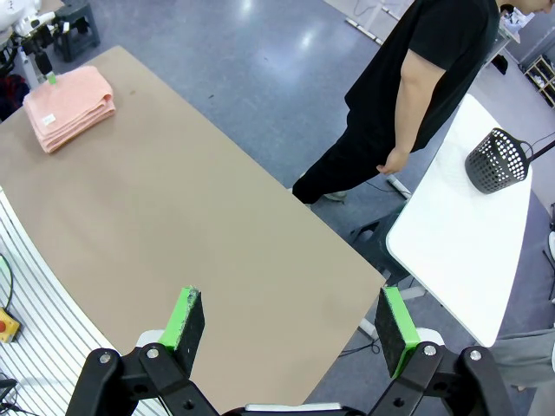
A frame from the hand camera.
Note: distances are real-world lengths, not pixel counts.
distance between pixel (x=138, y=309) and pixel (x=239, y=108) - 5.4 feet
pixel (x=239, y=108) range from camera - 6.6 feet
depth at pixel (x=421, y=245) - 3.0 feet
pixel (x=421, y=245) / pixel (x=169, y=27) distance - 8.1 feet
